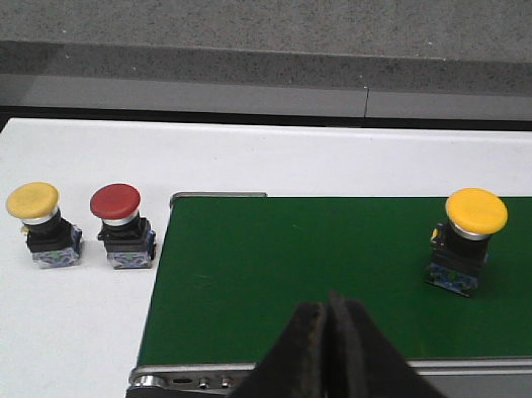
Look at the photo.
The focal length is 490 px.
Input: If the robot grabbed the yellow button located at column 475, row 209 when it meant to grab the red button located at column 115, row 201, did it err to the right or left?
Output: right
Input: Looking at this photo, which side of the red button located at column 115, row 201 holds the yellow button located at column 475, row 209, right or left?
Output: right
